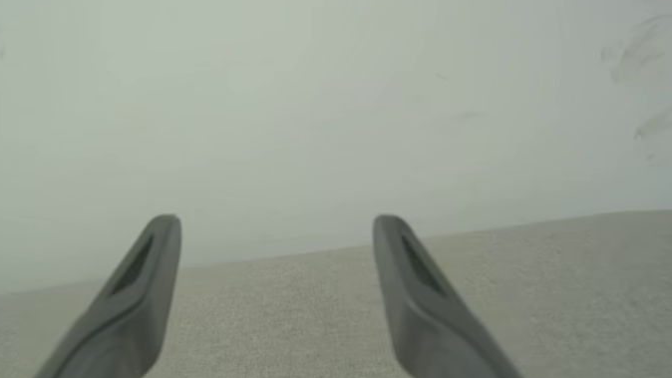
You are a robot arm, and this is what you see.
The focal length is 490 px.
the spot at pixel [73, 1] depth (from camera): 0.53 m
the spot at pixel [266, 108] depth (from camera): 0.58 m
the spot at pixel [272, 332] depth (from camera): 0.36 m
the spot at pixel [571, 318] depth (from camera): 0.34 m
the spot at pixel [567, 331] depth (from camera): 0.33 m
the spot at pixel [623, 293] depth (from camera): 0.36 m
